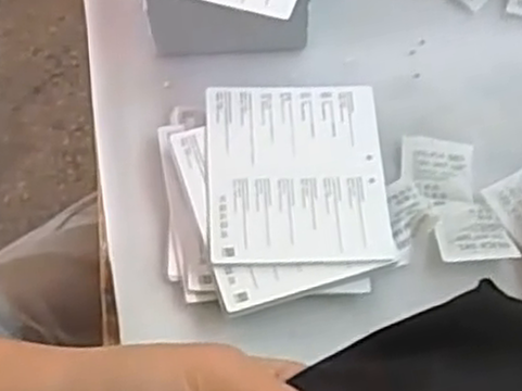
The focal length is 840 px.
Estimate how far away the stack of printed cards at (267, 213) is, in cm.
43.4
